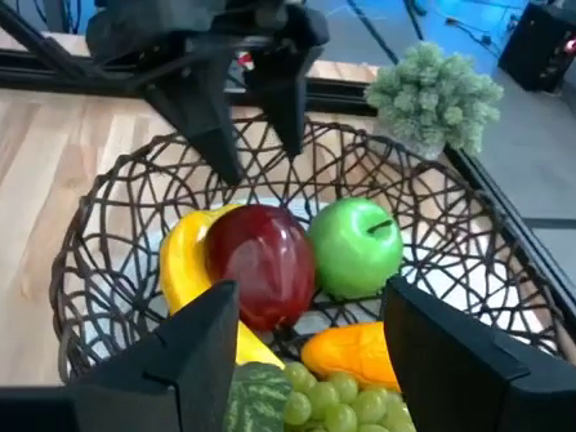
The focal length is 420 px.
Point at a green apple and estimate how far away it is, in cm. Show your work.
Location: (353, 232)
Edges: (346, 198), (367, 294)
Apparent size = sqrt((367 - 346)^2 + (294 - 198)^2) = 98 px
True size: about 7.8 cm
Distance from the camera = focal length * true size / apparent size = 420 * 7.8 / 98 = 33.4 cm
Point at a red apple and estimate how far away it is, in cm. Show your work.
Location: (255, 245)
Edges: (228, 211), (300, 314)
Apparent size = sqrt((300 - 228)^2 + (314 - 211)^2) = 126 px
True size: about 9.0 cm
Distance from the camera = focal length * true size / apparent size = 420 * 9.0 / 126 = 30.0 cm
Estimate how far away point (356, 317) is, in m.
0.353
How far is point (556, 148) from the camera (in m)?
2.417
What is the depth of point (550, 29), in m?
2.719
